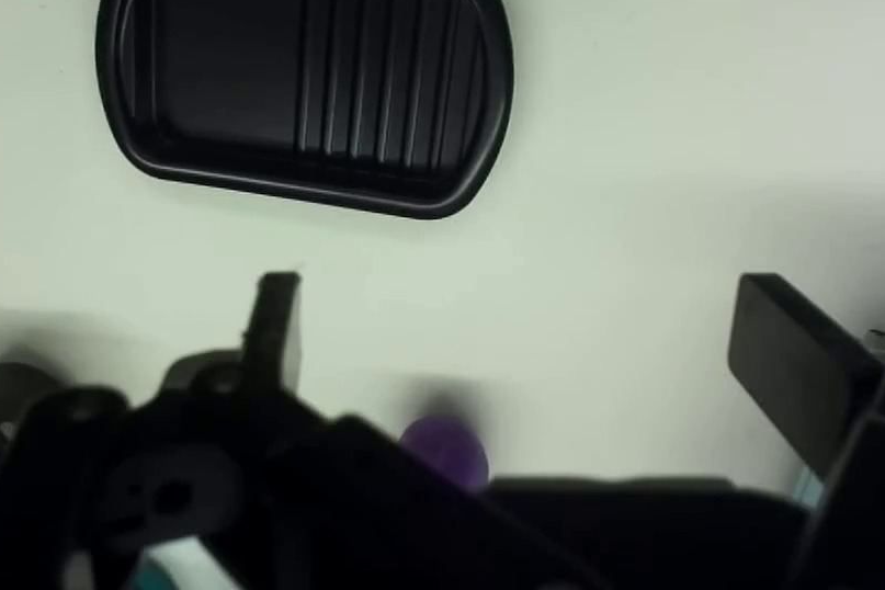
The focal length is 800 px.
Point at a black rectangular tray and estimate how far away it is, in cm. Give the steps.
Location: (228, 57)
Edge pixels: (95, 55), (513, 97)
Size in the image = √((513 − 95)² + (97 − 55)²) = 420 px
True size ≈ 25.8 cm
Depth = focal length × true size ÷ size in the image = 800 × 25.8 ÷ 420 = 49.1 cm
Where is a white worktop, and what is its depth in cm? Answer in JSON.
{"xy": [583, 262], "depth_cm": 50.2}
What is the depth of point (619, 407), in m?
0.528
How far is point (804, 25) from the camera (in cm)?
43.3
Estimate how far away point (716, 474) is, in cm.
52.7
